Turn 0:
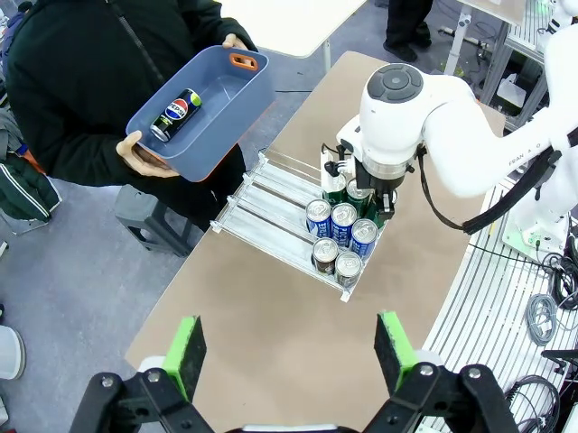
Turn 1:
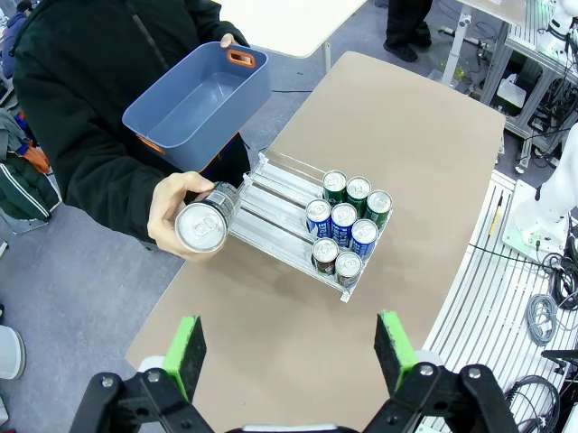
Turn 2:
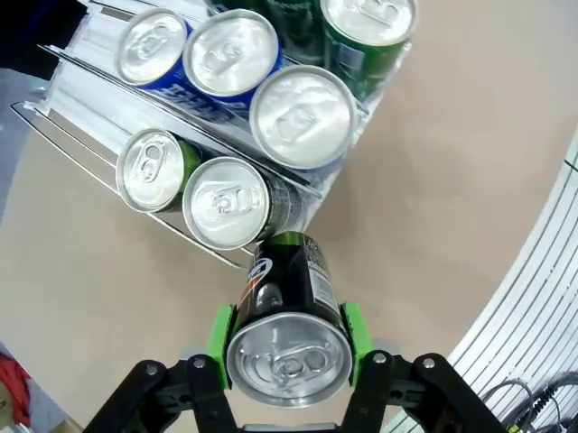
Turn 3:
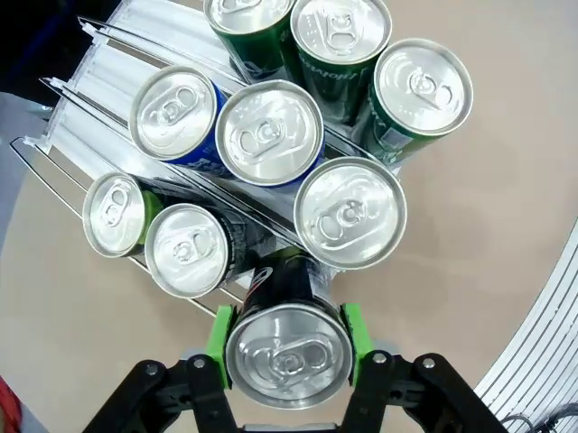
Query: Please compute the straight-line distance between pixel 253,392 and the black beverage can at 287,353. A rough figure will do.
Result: 1 inch
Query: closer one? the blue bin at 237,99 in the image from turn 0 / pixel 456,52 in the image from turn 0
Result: the blue bin at 237,99 in the image from turn 0
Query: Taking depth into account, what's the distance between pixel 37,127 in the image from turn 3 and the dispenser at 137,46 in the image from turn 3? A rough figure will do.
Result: 7 inches
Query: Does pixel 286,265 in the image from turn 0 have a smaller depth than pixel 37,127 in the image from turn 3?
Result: no
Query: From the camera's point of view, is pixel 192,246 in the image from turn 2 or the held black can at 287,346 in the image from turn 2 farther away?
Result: pixel 192,246 in the image from turn 2
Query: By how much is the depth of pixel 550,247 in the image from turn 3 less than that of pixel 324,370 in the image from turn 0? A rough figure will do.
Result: 15 inches
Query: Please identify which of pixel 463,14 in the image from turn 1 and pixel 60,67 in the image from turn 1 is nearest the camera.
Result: pixel 60,67 in the image from turn 1
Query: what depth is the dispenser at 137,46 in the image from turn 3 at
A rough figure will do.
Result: 12 inches
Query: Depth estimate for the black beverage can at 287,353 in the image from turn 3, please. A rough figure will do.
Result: 4 inches
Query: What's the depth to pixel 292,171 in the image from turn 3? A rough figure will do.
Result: 6 inches
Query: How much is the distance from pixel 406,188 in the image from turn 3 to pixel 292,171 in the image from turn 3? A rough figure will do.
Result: 7 inches
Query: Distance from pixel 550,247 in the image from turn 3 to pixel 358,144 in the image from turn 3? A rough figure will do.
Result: 9 inches
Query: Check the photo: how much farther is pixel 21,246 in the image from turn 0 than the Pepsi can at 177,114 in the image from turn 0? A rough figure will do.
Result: 52 inches
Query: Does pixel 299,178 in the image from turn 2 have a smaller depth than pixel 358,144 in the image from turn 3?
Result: no
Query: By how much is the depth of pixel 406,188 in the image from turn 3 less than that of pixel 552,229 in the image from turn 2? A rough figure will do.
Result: 4 inches
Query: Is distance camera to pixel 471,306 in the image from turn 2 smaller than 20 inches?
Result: yes
